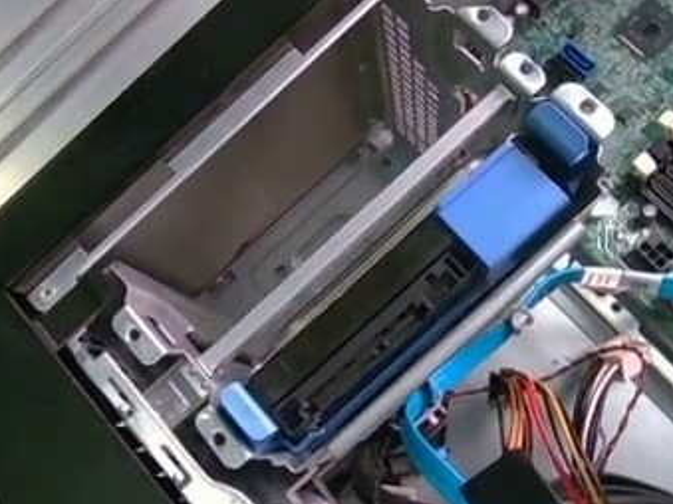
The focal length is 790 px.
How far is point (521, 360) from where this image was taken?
1.109 ft

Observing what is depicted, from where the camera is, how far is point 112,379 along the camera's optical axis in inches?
7.64

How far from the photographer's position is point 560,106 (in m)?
0.202

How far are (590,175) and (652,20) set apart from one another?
181mm

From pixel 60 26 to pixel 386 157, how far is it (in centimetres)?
18.7

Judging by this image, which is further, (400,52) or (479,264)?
(400,52)

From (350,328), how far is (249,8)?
86 mm

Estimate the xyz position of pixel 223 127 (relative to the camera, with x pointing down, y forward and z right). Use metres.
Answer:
(-0.032, 0.204, -0.029)

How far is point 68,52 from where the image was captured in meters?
0.404

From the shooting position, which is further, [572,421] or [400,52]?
[572,421]

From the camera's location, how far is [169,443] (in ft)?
0.619

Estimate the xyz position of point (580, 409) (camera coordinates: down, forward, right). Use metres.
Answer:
(0.062, 0.310, 0.095)

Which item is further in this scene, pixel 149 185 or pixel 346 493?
pixel 346 493

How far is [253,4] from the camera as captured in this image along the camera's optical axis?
0.203m

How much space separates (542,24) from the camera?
35.9cm

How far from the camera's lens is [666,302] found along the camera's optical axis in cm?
32.8

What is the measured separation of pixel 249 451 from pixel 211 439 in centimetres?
1.0
